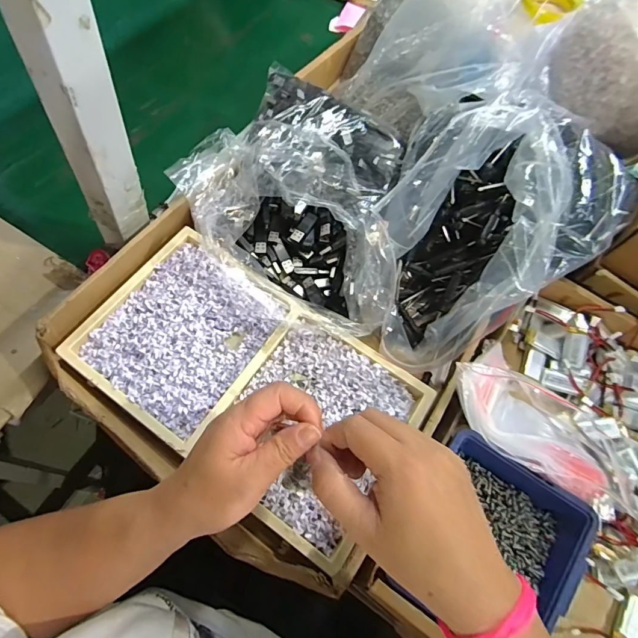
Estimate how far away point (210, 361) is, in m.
0.388
